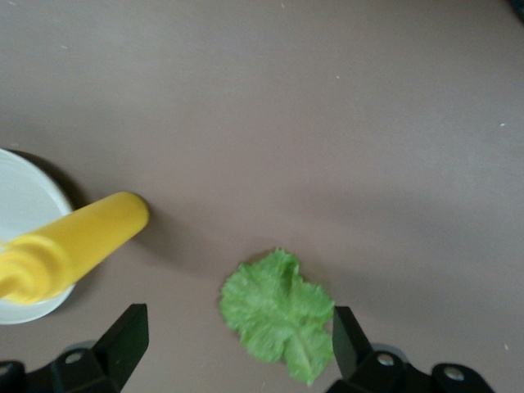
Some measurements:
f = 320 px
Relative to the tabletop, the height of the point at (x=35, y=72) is 0.000 m.
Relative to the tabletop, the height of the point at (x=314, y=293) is 0.020 m.
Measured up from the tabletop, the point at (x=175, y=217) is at 0.000 m.
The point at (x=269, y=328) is 0.016 m above the tabletop.
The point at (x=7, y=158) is 0.016 m above the tabletop.
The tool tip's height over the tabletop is 0.178 m.
